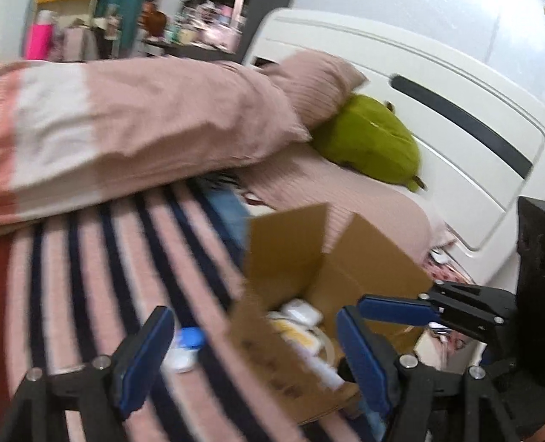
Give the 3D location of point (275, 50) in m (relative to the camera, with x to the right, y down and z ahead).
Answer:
(0.031, -0.858, 1.110)

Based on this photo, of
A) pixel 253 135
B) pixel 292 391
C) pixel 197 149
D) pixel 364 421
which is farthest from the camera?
pixel 253 135

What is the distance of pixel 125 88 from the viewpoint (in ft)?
1.351

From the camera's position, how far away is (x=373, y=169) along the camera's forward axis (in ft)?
2.145

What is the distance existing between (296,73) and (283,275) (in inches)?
18.87

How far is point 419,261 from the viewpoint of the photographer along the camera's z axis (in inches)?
19.61

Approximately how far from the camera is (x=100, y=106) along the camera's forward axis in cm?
36.2

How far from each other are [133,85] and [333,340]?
587 mm

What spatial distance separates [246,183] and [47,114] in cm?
45.9

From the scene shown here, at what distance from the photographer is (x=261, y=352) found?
0.245 metres

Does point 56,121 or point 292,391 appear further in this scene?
point 56,121

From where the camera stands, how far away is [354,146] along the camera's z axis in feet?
2.108

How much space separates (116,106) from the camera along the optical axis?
380mm

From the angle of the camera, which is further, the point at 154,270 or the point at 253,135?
the point at 253,135

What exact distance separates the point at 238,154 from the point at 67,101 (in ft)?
1.205

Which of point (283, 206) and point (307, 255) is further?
point (283, 206)

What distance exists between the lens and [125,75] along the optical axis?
16.82 inches

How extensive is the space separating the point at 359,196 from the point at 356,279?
291 mm

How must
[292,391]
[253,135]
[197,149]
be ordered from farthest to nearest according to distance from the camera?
[253,135] → [197,149] → [292,391]

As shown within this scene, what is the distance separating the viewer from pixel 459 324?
0.144 metres

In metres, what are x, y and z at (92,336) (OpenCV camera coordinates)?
(-0.215, 0.136, 0.236)

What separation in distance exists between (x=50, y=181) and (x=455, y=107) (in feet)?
3.187

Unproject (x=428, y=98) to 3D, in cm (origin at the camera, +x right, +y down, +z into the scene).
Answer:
(48.3, -38.3, 64.0)
